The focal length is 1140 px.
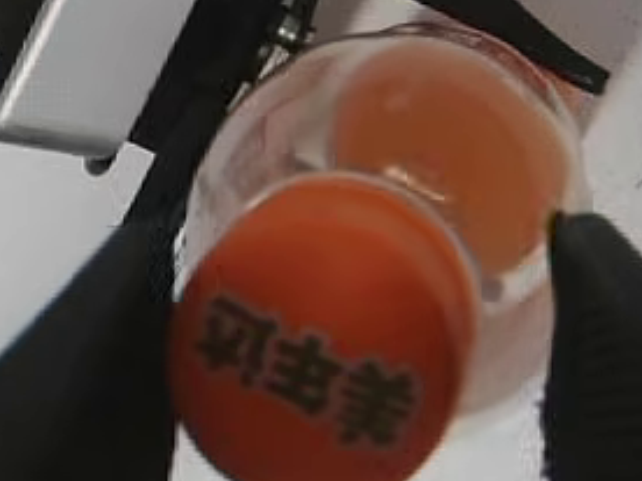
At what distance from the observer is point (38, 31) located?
0.187m

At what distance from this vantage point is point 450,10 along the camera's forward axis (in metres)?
0.267

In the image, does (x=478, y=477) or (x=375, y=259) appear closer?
(x=375, y=259)

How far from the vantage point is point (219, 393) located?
0.378 ft

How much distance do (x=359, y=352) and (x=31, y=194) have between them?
28.2 centimetres

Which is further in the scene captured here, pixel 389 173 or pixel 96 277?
pixel 389 173

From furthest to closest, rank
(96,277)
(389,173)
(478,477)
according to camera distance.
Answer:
(478,477)
(389,173)
(96,277)

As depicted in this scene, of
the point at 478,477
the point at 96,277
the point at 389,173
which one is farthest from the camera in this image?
the point at 478,477

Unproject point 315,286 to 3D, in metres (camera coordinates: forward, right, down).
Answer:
(0.112, -0.001, 0.004)

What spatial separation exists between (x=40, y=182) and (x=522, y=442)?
0.172m

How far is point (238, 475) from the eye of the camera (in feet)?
0.384

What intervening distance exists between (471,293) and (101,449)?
45 mm

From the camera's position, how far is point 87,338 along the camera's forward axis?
0.315 ft

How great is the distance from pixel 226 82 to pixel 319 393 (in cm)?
15.1

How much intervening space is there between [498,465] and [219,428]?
259 millimetres

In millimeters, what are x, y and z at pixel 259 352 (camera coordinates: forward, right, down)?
(114, -6, 11)

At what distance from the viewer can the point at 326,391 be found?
0.370ft

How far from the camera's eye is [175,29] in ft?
0.635

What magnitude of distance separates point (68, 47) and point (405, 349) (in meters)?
0.101

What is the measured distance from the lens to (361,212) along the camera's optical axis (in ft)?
0.378

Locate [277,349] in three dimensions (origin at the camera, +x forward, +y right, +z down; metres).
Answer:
(0.113, -0.004, 0.010)

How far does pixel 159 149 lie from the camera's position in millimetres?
271
